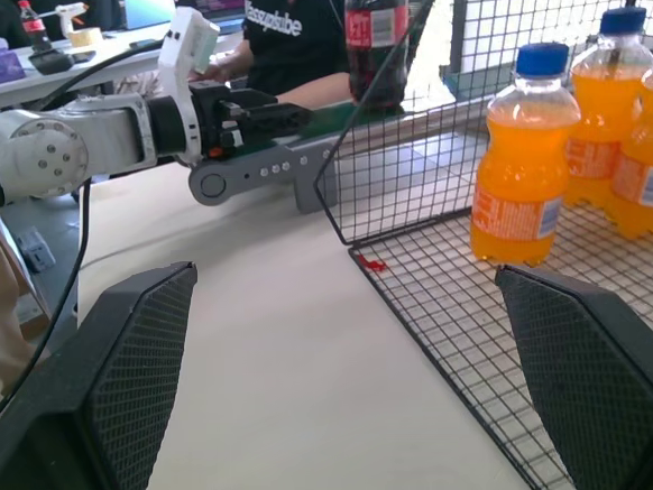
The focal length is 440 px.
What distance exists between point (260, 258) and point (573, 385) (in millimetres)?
333

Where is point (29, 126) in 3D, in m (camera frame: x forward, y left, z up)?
(0.301, 0.208, 0.084)

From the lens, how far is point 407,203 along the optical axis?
1.459 feet

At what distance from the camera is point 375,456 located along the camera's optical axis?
234 mm

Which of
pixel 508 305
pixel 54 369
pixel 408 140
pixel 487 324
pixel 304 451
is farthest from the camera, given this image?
pixel 408 140

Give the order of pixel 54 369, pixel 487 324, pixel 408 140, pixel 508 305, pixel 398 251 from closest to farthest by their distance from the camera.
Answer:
pixel 54 369 → pixel 508 305 → pixel 487 324 → pixel 398 251 → pixel 408 140

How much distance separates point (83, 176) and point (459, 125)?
0.380 metres

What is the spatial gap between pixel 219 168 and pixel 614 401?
1.153ft

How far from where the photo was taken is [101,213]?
1.607 ft

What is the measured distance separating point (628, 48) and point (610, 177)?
0.327 feet

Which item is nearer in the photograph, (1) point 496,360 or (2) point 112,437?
(2) point 112,437

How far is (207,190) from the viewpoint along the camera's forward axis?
1.257 ft

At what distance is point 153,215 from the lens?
0.475 m

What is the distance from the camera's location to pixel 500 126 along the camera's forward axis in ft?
0.988

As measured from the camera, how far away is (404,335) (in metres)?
0.303

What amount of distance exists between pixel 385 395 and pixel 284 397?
0.061 meters

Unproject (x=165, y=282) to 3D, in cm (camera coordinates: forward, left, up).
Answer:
(8.3, 3.1, -0.7)

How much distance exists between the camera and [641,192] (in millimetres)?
341

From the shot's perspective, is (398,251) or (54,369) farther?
(398,251)

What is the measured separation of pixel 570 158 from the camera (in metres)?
0.386

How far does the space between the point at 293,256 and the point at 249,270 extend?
0.133ft

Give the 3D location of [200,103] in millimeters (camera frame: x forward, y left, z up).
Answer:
(366, 105, 118)

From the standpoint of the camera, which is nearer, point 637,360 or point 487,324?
point 637,360
